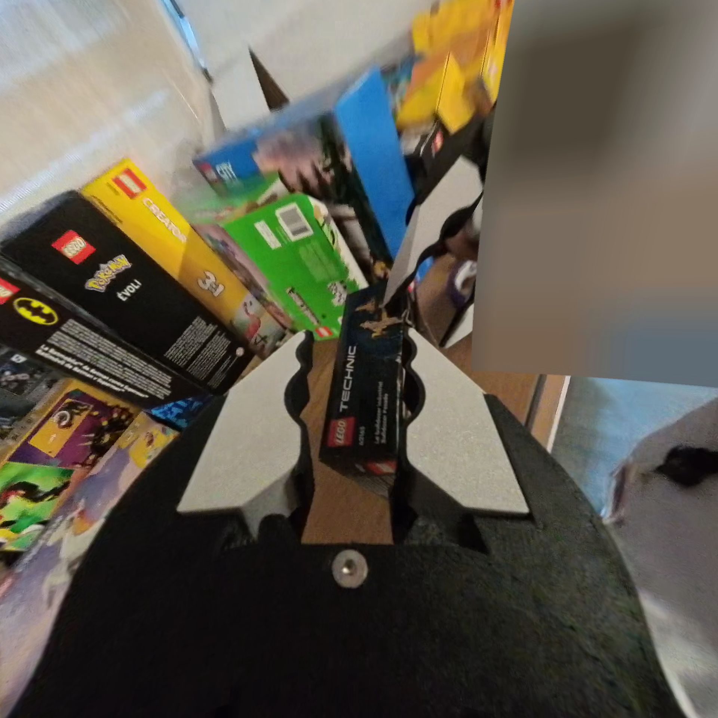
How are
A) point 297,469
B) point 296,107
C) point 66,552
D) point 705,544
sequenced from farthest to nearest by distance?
point 296,107, point 66,552, point 705,544, point 297,469

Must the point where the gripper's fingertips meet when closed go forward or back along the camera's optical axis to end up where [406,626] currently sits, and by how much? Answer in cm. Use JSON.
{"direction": "back", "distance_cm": 10.9}

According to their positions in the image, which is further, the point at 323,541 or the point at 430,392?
the point at 323,541

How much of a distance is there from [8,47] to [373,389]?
667 millimetres

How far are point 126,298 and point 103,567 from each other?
30.4cm

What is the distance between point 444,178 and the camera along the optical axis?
185mm

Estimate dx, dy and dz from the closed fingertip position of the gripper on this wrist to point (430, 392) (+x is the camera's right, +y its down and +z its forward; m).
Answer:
(0.023, 0.025, -0.059)

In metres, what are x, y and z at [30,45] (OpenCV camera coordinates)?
(-0.443, -0.422, 0.405)

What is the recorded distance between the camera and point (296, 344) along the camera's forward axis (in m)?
0.119

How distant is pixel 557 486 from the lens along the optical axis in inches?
2.63

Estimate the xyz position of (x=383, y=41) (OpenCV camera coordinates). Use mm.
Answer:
(36, -478, 453)

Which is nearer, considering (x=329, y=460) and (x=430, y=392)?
(x=430, y=392)

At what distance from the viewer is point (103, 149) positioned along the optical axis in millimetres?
484

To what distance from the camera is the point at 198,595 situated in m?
0.047

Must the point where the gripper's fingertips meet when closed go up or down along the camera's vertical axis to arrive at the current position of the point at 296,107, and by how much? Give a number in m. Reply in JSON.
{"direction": "up", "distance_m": 0.242}

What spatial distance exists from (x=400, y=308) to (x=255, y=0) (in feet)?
1.896

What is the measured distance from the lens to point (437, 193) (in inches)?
7.27

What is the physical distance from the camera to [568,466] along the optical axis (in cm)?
120.7

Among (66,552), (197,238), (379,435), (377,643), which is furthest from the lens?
(197,238)

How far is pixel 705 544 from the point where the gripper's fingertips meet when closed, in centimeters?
30.9

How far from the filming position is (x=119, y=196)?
0.280 metres

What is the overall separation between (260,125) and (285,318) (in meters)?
0.215

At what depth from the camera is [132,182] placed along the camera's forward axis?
0.287m

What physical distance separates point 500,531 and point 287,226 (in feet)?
0.955

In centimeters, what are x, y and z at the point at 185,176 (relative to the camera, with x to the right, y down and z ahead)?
(-33.5, -35.2, 58.1)
